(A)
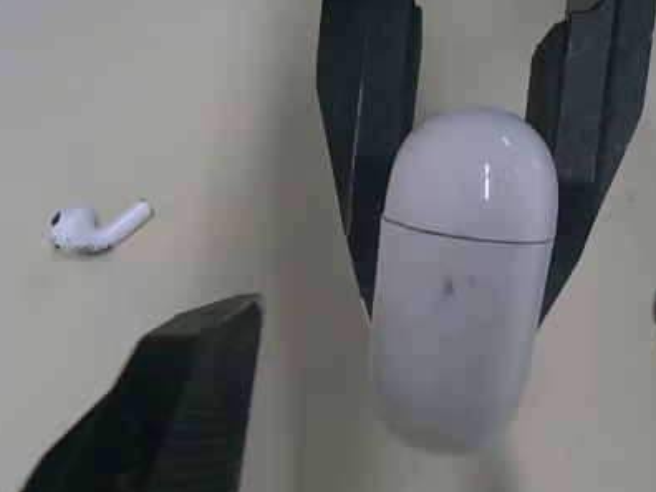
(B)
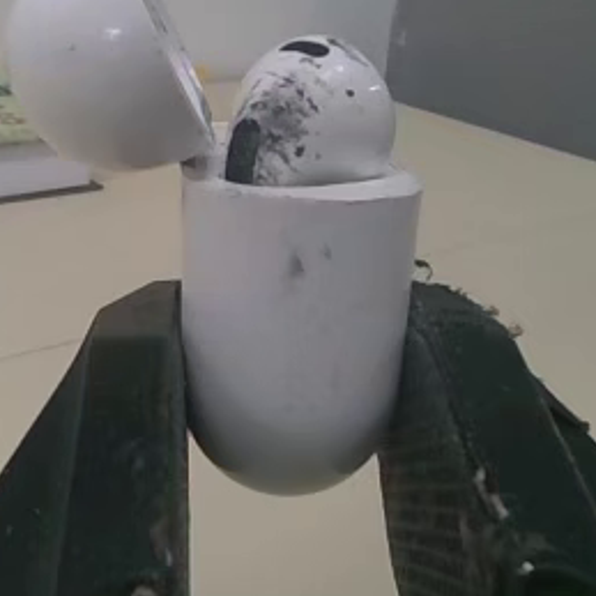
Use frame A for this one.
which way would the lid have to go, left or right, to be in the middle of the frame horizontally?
Left
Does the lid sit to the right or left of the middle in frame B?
Left
